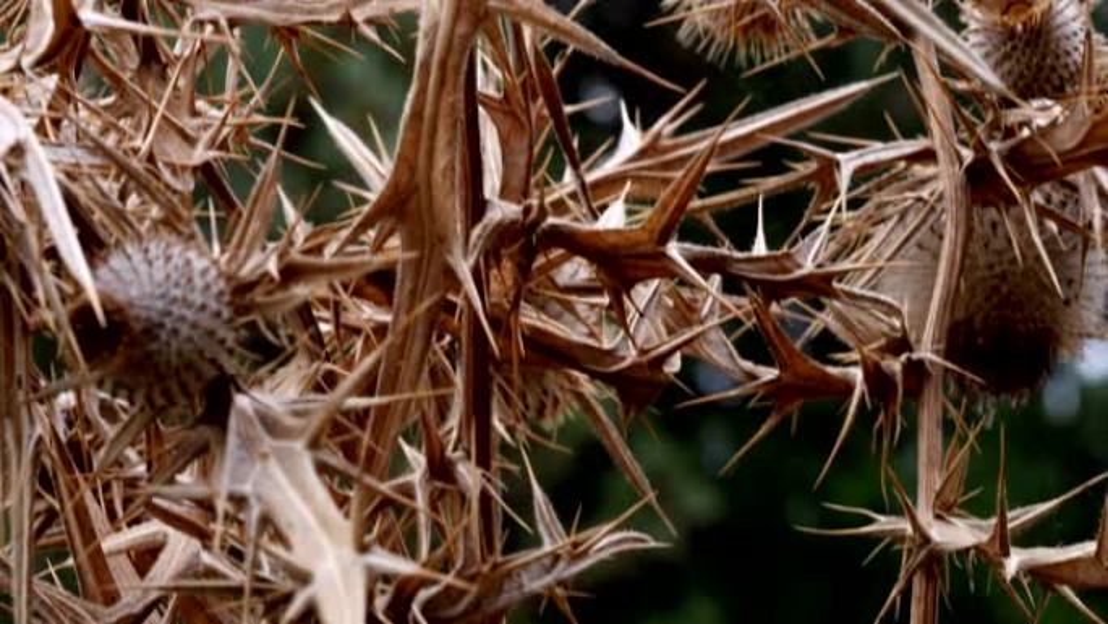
width of the dried seed pod located at (1009, 292) in scene ... 0.048 m
the thistle flower head located at (159, 323) distance to camera ... 0.631 m
the thistle flower head located at (159, 323) width estimate ... 0.032 m
